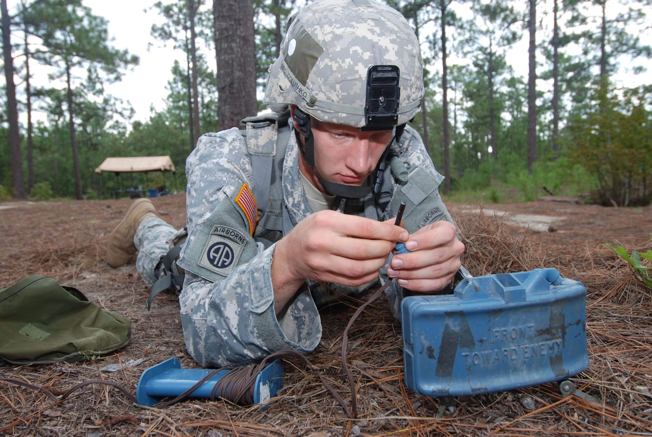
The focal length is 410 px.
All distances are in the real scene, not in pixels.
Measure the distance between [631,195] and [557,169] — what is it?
9.80 feet

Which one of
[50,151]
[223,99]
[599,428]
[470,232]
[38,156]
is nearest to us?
[599,428]

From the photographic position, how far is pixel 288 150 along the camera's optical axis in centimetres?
170

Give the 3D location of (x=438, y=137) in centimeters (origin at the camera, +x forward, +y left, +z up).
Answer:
(3538, -976, 707)

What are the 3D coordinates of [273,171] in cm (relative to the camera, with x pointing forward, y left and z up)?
(171, 22, 20)

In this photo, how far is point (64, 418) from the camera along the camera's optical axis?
1091 millimetres

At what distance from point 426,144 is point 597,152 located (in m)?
13.6

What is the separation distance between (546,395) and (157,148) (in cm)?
3995

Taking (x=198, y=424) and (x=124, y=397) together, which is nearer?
(x=198, y=424)

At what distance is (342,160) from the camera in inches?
56.2

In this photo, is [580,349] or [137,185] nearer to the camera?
[580,349]

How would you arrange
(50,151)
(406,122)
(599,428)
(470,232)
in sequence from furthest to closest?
(50,151)
(470,232)
(406,122)
(599,428)

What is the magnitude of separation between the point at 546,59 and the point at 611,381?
27.0 metres

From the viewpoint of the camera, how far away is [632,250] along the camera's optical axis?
2.15m

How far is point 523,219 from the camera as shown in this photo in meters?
5.19

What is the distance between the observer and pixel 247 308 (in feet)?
3.88

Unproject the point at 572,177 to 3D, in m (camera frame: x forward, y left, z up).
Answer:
(8.97, -5.44, 0.91)

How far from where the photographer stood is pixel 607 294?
167cm

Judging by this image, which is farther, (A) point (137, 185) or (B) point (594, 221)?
(A) point (137, 185)

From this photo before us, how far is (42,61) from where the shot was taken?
1512cm

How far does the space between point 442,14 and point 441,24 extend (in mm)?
330

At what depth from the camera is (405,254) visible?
3.54 feet

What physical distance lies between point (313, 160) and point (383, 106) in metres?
0.33
